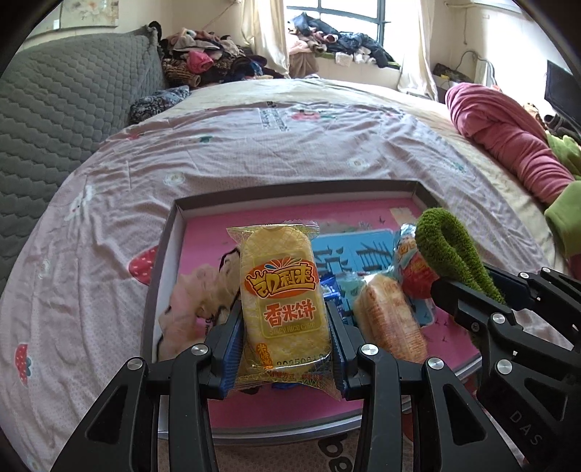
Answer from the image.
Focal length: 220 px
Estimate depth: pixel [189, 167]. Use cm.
Roughly 30.7 cm.
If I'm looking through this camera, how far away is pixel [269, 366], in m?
Somewhere near 0.087 m.
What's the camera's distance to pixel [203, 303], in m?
The camera is 0.138 m from pixel [203, 303].
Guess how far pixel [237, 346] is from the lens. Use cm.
Somewhere near 8.9 cm.
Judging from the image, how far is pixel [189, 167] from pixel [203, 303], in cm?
Straight line: 25.4 cm.
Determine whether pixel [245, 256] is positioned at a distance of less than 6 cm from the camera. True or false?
False
